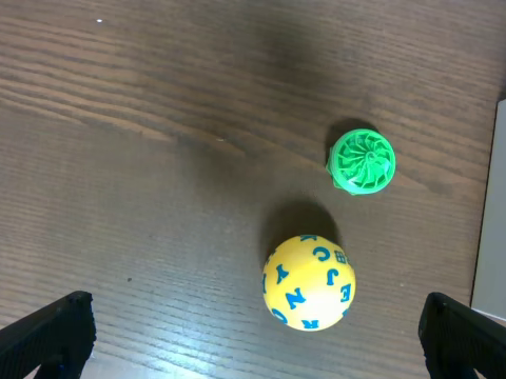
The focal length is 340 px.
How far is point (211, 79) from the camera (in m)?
0.295
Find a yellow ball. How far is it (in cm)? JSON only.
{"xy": [309, 274], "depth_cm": 21.9}
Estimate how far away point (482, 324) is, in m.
0.075
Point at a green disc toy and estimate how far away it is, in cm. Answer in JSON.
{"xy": [361, 163], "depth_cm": 26.4}
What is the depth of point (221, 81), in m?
0.295
